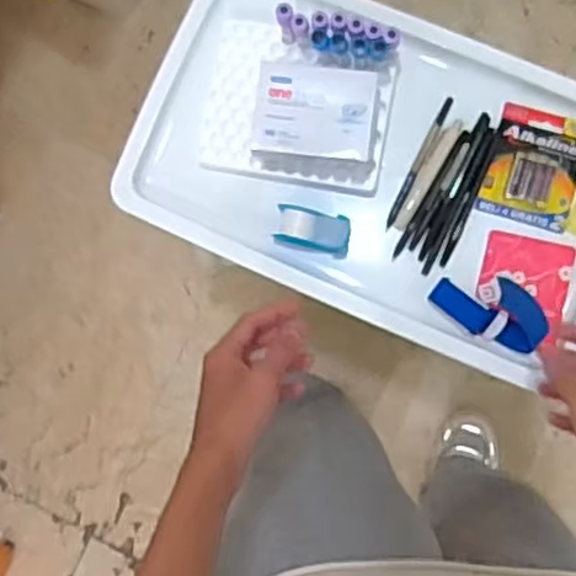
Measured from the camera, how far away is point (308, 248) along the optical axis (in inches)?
29.19

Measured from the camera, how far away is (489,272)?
73.1cm

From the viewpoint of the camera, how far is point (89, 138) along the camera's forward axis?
1.444m

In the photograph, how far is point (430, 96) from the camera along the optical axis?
0.738m

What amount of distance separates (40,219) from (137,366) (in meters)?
0.308

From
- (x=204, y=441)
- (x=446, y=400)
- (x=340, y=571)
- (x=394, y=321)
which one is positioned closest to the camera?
(x=204, y=441)

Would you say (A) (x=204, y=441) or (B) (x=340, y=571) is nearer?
(A) (x=204, y=441)

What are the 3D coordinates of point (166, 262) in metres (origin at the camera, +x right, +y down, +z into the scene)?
(-0.211, -0.045, 1.413)

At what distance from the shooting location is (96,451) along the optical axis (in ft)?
4.632

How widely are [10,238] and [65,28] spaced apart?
0.377m

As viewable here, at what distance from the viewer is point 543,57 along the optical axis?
1.330m

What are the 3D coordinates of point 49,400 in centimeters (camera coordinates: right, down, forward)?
(-40.7, 19.1, 141.1)

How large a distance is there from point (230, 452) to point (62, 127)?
1.038 meters

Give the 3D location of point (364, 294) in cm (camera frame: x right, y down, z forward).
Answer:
(7.0, 0.6, 73.6)

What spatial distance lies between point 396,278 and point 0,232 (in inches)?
35.72

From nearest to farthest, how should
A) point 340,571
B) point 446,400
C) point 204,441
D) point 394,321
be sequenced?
1. point 204,441
2. point 340,571
3. point 394,321
4. point 446,400

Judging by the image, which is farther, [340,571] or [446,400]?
[446,400]

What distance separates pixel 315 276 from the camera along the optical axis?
0.741 metres

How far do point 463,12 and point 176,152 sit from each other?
80.1cm

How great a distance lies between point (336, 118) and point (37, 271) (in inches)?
34.93

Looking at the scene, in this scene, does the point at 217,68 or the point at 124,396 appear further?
the point at 124,396

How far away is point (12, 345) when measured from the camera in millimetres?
1412

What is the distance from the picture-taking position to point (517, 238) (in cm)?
72.9
